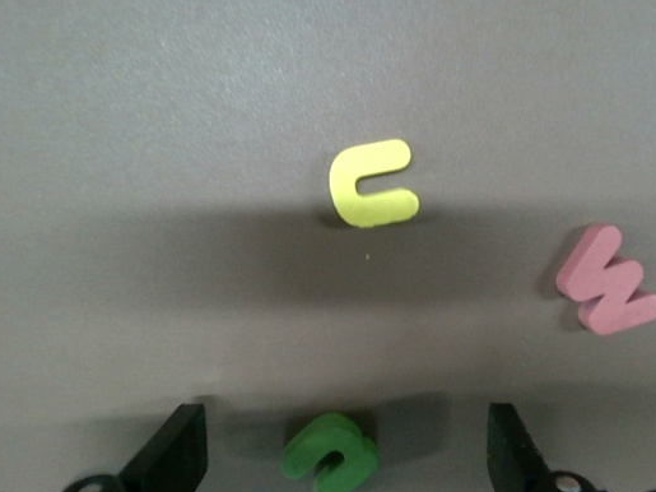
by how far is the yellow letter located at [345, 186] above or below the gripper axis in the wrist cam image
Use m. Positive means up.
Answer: +0.08
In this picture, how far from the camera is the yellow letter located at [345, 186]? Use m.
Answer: 0.14
